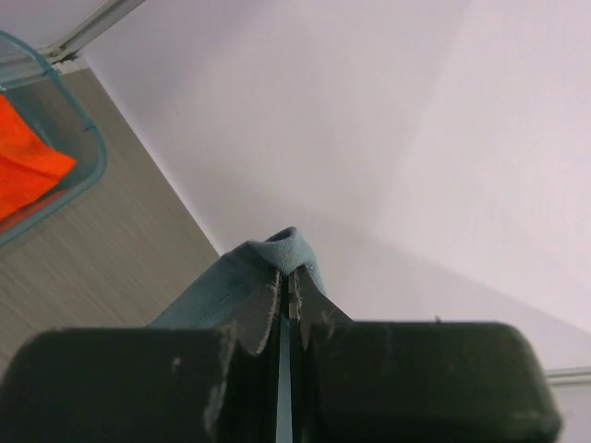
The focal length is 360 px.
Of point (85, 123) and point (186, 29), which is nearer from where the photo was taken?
point (85, 123)

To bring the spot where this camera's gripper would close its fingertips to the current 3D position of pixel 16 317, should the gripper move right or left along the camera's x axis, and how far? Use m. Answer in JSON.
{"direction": "left", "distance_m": 0.389}

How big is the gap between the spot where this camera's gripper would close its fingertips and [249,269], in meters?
0.026

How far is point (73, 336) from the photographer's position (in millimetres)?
33

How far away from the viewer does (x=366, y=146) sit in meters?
0.711

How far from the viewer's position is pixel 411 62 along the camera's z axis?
61.1 centimetres

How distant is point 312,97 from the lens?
682 mm

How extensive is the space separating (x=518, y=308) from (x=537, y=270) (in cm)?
11.9

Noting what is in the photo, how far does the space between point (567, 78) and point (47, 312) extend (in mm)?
883

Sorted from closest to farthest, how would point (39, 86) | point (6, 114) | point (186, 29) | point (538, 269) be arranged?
point (6, 114) < point (39, 86) < point (186, 29) < point (538, 269)

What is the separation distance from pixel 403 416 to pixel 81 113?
71.3 cm

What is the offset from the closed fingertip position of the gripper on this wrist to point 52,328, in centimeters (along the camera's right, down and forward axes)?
(-36.4, 13.9, 38.9)

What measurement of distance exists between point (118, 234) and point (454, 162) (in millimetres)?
655

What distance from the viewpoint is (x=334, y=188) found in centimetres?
78.0

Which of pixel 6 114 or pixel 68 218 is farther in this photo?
pixel 68 218

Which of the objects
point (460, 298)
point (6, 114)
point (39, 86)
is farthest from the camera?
point (460, 298)

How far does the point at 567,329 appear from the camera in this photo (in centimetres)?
83.3

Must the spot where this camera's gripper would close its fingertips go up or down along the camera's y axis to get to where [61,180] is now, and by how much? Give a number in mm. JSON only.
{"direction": "up", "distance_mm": 88}

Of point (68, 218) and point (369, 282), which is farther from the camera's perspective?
point (369, 282)

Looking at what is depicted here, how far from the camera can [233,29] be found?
0.647 metres

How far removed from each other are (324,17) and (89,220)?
539 mm

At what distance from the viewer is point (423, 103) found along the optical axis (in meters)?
0.642

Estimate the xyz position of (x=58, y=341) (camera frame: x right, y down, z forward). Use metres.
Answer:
(-0.022, 0.011, 0.033)

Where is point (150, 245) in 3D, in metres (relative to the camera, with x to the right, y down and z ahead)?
(-0.301, 0.046, 0.748)

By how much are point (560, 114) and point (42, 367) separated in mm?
758

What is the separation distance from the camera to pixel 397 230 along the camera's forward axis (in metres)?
0.803

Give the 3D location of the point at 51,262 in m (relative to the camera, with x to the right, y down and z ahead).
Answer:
(-0.386, 0.061, 0.565)
